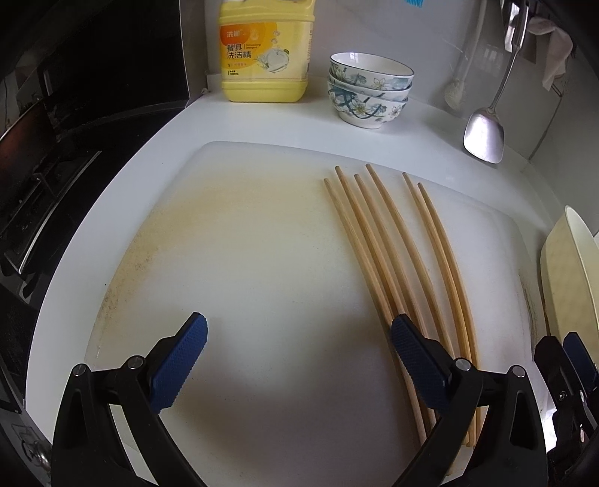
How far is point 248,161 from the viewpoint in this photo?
0.658ft

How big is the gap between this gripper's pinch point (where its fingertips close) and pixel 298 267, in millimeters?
27

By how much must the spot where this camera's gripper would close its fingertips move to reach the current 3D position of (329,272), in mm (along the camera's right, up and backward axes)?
(19, 21, -12)

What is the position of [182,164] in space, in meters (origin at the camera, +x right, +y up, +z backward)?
(-0.128, 0.094, -0.216)

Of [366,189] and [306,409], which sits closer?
[306,409]

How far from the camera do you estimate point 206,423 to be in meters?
0.088

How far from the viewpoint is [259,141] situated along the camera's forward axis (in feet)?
0.802

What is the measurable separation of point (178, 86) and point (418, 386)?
1.603 ft

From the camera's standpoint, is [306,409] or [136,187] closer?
[306,409]

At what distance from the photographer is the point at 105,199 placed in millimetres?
186

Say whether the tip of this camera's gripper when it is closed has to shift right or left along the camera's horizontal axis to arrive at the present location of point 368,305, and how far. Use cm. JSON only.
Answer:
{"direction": "right", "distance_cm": 4.2}

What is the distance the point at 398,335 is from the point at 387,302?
0.031 metres

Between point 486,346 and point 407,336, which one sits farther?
point 486,346

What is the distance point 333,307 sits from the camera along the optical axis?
130mm

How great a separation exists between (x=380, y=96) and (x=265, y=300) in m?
0.269

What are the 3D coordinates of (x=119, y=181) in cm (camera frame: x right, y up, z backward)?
(-21.4, 8.2, -20.2)

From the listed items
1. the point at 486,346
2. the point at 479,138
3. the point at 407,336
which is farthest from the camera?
the point at 479,138

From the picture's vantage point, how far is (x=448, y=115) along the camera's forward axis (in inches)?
12.61

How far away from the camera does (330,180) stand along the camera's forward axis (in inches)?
7.48

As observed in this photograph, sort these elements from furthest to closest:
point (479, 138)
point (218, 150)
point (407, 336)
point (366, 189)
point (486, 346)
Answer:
point (479, 138), point (218, 150), point (366, 189), point (486, 346), point (407, 336)

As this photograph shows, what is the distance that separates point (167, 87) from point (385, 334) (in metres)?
0.483

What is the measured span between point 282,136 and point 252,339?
0.231m

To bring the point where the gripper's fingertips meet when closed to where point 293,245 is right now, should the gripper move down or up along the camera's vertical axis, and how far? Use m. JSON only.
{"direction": "up", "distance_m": 0.038}

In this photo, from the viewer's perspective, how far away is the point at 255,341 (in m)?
0.117

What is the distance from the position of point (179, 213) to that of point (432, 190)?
238 millimetres

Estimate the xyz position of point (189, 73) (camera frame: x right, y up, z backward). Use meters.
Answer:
(-0.194, 0.310, -0.278)

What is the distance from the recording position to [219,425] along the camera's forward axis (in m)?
0.089
